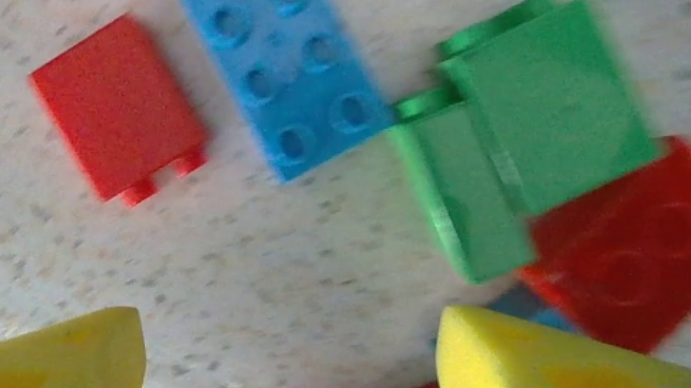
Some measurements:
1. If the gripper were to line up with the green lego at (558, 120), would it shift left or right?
right
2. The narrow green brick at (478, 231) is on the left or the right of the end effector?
right
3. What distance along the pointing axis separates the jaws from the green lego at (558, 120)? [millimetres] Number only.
39
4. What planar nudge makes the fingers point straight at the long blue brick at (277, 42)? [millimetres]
3 left; 31 up
